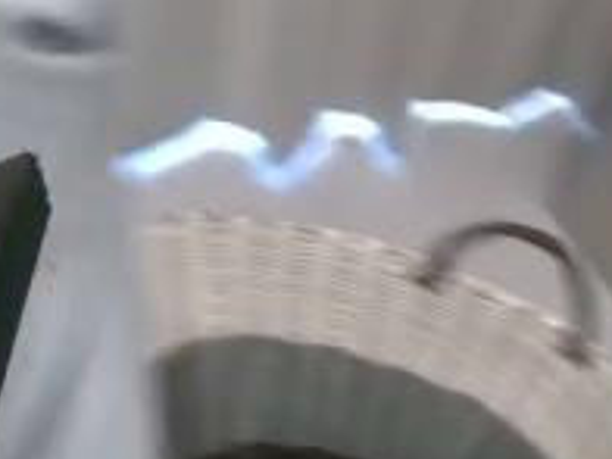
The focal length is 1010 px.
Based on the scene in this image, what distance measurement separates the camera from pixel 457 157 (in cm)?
170.7

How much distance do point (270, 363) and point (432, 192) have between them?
0.742 metres

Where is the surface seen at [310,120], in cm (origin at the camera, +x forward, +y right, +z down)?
(157.7, 1.0, -17.1)

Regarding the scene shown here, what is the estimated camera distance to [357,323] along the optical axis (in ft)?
3.001

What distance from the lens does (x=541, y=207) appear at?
65.34 inches

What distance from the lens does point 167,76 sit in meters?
1.403

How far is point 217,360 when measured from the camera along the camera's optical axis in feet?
3.140

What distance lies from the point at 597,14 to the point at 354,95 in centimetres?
42.7

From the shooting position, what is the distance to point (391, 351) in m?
0.927

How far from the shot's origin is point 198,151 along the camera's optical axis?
1549mm

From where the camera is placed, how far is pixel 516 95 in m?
1.722

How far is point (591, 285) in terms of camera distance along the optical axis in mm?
1539

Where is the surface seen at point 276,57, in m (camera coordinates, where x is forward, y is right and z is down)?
(1.447, -0.040, -0.247)

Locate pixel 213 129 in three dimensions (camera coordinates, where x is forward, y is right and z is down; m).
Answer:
(1.531, -0.136, -0.152)
